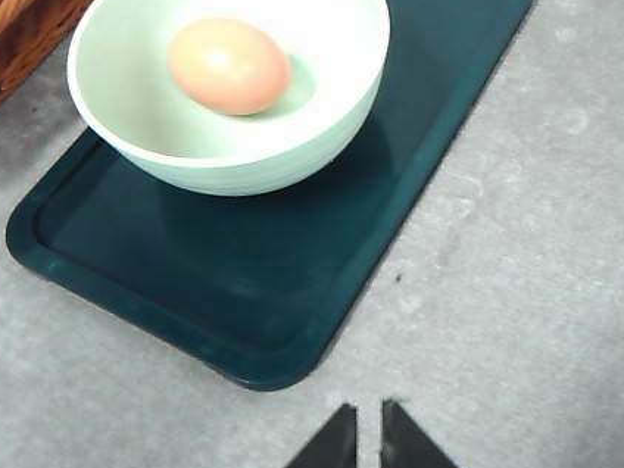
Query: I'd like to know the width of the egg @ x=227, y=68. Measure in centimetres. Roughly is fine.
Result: 5 centimetres
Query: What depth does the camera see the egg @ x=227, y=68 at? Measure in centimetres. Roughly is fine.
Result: 29 centimetres
